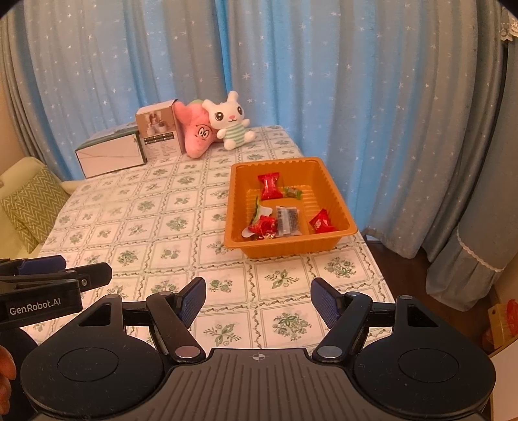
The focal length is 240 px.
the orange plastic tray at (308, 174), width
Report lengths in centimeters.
21.7 cm

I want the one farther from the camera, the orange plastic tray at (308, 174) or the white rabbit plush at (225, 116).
the white rabbit plush

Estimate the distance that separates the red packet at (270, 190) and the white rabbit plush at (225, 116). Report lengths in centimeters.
33.9 cm

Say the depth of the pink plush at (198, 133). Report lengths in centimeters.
75.7 cm

